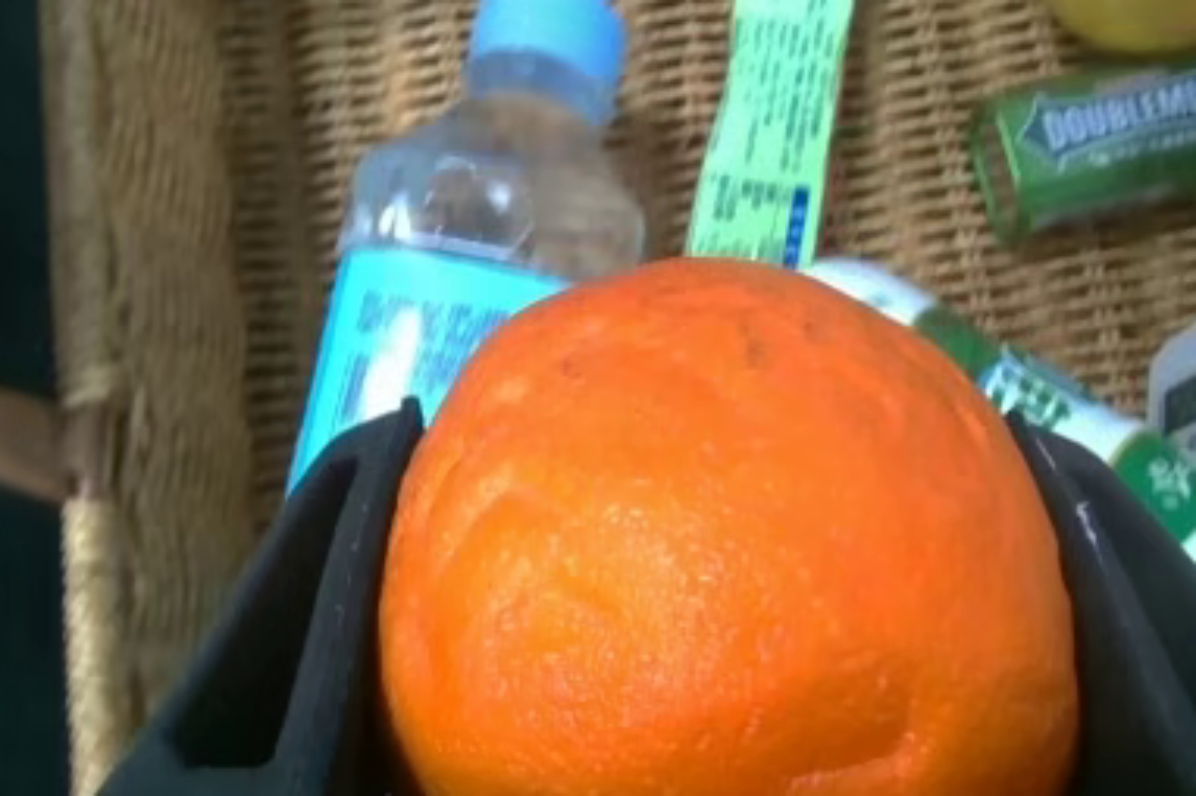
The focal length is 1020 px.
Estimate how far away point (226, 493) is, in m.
0.217
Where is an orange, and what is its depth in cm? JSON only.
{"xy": [731, 631], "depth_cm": 8.0}
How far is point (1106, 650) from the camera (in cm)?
9.5
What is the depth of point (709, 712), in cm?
7.9
